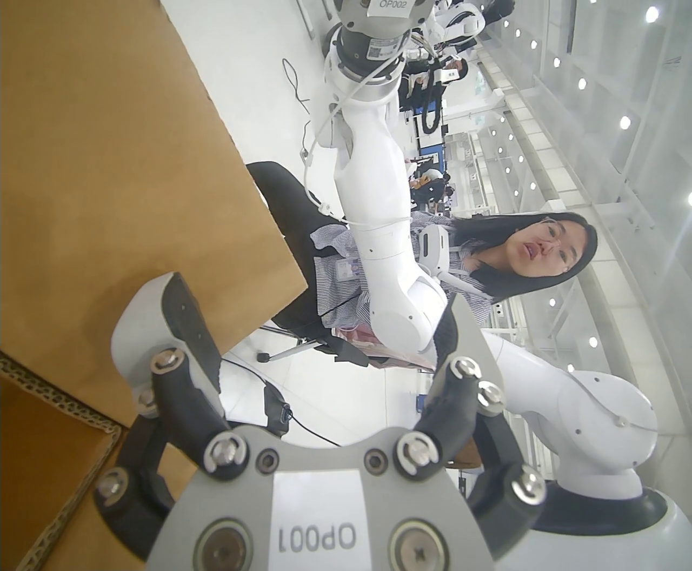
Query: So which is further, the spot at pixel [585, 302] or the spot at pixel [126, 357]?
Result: The spot at pixel [585, 302] is further away.
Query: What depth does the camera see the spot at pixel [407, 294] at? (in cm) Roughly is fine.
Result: It's roughly 37cm from the lens.
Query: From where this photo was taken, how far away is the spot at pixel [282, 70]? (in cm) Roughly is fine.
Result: I'd estimate 169cm.
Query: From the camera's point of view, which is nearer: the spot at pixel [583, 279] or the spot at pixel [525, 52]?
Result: Looks like the spot at pixel [583, 279].
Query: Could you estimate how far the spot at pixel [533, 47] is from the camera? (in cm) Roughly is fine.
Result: Roughly 444cm from the viewpoint.
